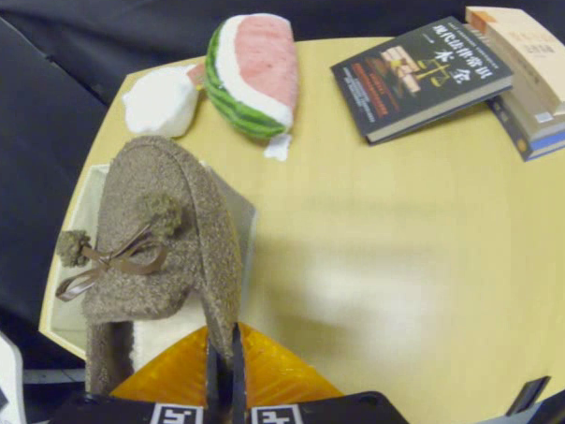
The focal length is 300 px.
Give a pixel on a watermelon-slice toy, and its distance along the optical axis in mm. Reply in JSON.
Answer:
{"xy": [253, 74], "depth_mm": 395}

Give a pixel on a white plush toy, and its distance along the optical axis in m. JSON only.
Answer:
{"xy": [159, 102], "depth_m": 0.457}

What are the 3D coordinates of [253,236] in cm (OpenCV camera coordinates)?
(-4.0, 4.0, 43.3)

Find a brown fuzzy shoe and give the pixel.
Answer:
(152, 226)

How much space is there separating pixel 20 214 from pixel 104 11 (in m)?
0.820

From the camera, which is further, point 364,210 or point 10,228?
point 10,228

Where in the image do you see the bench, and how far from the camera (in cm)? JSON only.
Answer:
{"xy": [423, 244], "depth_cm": 36.9}

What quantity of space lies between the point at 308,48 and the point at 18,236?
1135mm

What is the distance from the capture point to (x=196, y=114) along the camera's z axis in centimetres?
55.8

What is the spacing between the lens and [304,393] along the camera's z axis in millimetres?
83

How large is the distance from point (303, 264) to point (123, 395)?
341mm

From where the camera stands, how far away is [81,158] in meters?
0.928

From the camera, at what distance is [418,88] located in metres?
0.368

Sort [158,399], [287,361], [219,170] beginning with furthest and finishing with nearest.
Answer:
[219,170] > [287,361] > [158,399]

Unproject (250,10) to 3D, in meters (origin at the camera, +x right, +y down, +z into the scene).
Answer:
(-0.054, -0.546, 0.560)

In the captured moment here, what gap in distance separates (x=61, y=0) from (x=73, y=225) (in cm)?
76.0

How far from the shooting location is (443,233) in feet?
1.201

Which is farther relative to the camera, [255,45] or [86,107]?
[86,107]

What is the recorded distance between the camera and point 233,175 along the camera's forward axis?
48.5cm

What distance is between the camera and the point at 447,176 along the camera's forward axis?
392 mm

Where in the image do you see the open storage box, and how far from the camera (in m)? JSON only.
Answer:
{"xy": [79, 219], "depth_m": 0.332}

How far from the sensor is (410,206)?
0.394m
